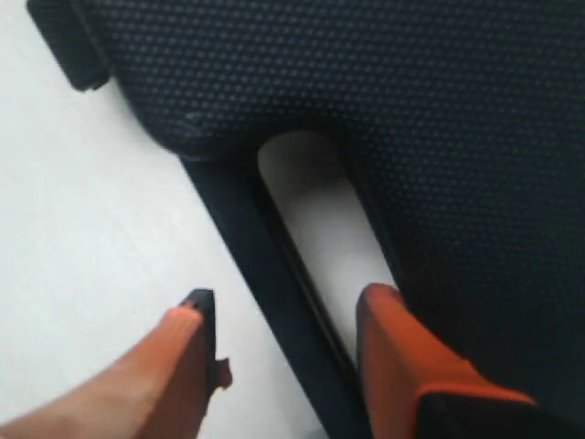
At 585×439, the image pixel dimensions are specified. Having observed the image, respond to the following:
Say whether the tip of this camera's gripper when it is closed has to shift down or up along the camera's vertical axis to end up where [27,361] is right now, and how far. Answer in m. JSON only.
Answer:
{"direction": "down", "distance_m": 0.031}

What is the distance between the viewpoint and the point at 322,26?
0.095 metres

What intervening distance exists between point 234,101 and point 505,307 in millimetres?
83

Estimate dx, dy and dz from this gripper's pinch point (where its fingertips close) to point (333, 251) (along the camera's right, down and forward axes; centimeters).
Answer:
(1.5, -1.4, 3.7)

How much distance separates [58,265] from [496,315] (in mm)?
145

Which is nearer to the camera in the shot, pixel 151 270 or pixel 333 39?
pixel 333 39

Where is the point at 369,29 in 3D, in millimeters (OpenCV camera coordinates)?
(17, -36, 96)

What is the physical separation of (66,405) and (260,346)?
110 millimetres

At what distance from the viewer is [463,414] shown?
6.5cm

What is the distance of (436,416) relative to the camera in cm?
6.5

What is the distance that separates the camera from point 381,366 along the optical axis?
95 mm

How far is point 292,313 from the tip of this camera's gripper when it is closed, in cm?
0.4

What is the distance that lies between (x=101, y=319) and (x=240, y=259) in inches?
3.18

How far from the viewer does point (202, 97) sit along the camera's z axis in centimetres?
9.6

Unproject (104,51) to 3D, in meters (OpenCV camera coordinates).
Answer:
(-0.039, -0.031, 0.096)

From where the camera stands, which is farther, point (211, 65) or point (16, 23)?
point (16, 23)

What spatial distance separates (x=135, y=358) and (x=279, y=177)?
0.082 meters

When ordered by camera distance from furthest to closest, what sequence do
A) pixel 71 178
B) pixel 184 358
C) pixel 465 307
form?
pixel 71 178, pixel 465 307, pixel 184 358

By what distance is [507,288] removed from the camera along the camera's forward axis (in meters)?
0.112

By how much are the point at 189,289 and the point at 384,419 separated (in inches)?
3.62

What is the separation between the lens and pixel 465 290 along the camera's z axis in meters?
0.112

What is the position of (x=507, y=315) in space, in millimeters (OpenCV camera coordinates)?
(54, 29, 114)

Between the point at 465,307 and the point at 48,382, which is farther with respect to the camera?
the point at 48,382

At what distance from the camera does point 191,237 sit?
0.159 meters

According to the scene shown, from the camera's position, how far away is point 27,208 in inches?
6.24

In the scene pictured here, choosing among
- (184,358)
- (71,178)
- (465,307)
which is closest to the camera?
(184,358)

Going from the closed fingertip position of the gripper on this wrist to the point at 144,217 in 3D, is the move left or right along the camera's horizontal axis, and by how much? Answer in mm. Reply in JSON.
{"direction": "left", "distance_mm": 50}
